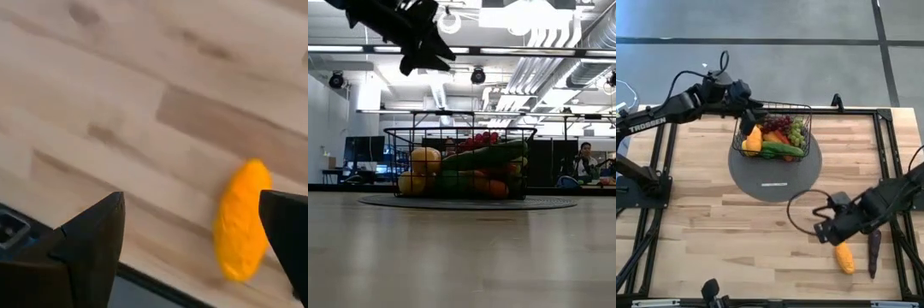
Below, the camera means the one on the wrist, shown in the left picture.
how far between the mango seen at 241,220 and point 46,56
24.9cm
does the mango seen at 241,220 sit closer to the lens than point 46,56 does
yes
Which is the more distant of point 204,123 and point 305,274?
point 204,123
Would point 25,226 be more than 10cm from the camera in this shot?
yes
